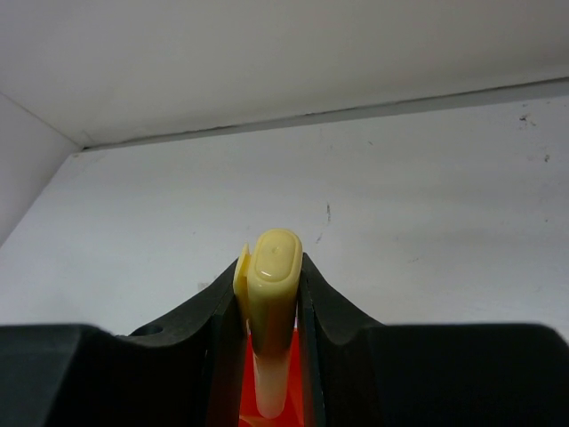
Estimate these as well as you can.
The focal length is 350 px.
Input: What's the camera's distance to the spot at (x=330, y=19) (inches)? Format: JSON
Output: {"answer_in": 12.6}
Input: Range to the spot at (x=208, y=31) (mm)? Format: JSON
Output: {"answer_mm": 390}
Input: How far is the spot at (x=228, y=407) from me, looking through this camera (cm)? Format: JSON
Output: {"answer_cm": 9.6}
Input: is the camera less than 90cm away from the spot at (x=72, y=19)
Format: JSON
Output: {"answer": true}
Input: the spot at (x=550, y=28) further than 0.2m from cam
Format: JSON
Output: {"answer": true}
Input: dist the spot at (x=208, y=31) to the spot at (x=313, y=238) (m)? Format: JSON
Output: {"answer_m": 0.261}
